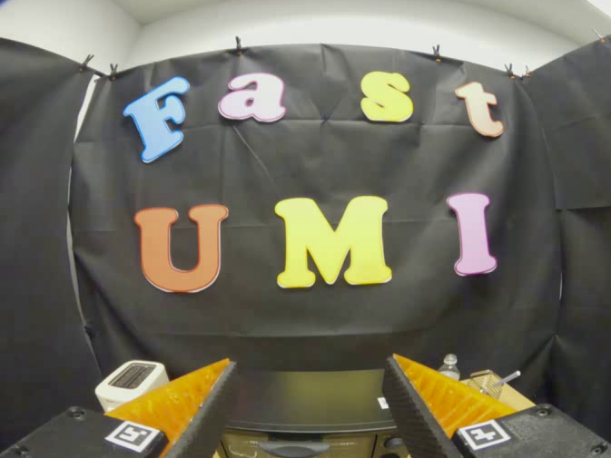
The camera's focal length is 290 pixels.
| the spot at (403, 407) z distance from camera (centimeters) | 10 |
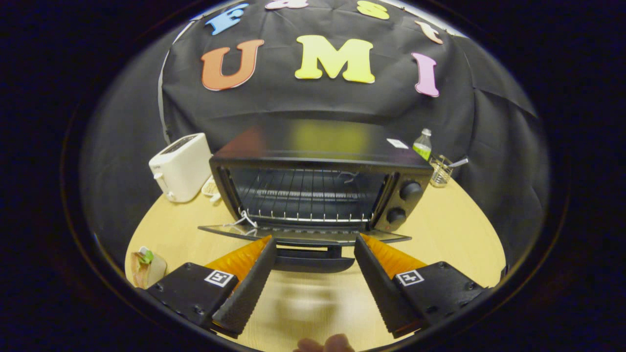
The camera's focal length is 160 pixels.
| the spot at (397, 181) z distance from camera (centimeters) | 21 |
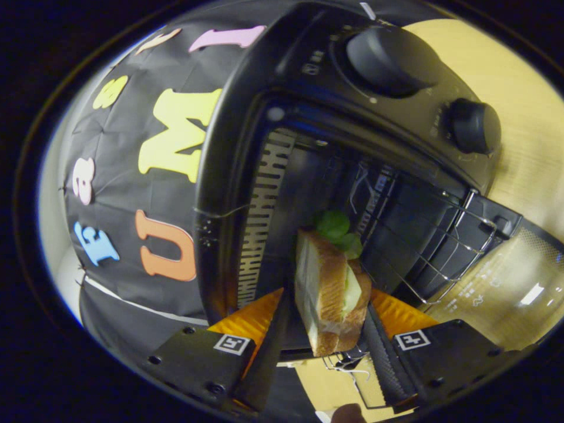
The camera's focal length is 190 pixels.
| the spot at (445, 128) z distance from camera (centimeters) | 6 |
